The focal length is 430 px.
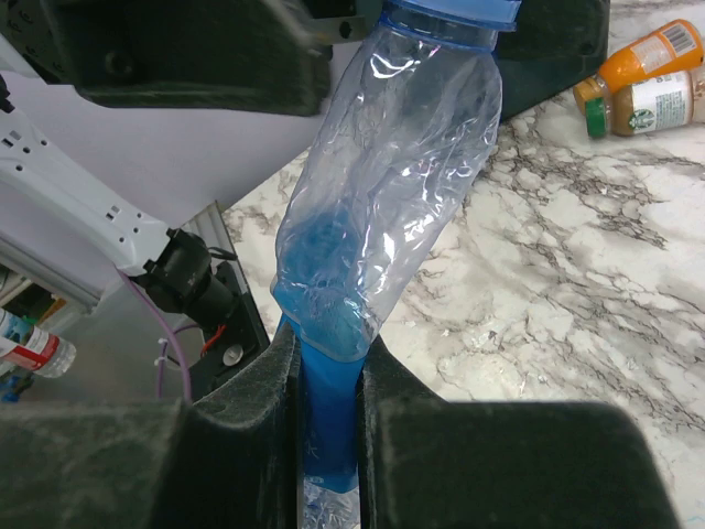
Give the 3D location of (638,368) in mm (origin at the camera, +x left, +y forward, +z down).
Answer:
(-223, 338, 80)

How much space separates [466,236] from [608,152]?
0.18 m

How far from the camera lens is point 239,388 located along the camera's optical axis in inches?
3.33

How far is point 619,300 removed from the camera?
1.233 ft

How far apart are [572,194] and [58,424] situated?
1.671 feet

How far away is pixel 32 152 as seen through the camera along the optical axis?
1.321ft

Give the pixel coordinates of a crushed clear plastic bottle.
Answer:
(386, 186)

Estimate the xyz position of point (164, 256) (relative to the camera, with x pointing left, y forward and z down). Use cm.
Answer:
(22.2, 49.9, -1.3)

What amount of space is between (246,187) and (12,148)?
0.46m

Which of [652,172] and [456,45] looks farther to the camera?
[652,172]

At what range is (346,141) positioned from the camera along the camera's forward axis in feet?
0.32

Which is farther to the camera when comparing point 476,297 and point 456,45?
point 476,297

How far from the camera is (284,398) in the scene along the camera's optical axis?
8.1cm

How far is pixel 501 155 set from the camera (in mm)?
548

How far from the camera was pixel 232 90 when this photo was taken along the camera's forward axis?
81 mm

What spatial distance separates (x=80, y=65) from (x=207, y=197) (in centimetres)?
74.2

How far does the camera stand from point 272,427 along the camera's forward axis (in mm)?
71

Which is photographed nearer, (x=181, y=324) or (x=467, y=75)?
(x=467, y=75)
